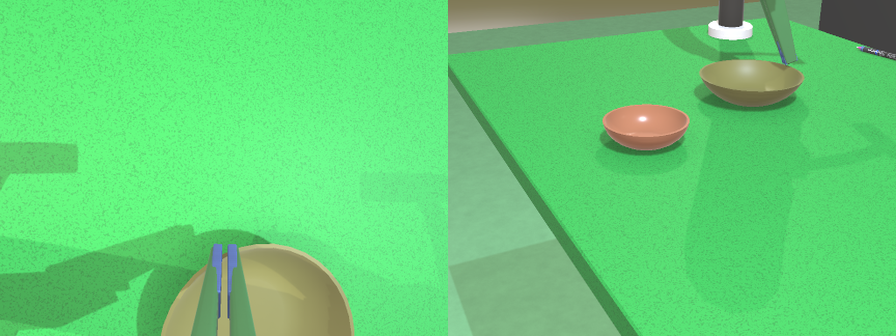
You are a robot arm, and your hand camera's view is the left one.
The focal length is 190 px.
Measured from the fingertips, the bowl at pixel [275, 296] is 87 millimeters away.
